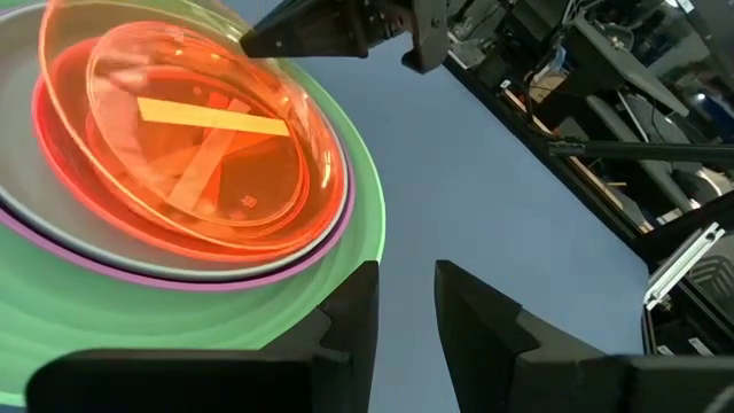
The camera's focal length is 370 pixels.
For this image, determine the depth of the point at [233, 184].
=> 20.5 centimeters
Where along the depth axis is the point at [676, 238], counting from the camera?
=> 54.7 centimeters
Find the depth of the point at [1, 165].
=> 14.4 centimeters
What's the camera depth reading for the point at [385, 86]?
=> 42.7 centimeters
The point at [137, 39] or the point at [408, 289]: which one is farther away from the camera?
=> The point at [408, 289]
Judge whether the point at [608, 44] lies more than 58 centimeters away from the camera. True or false?
=> True
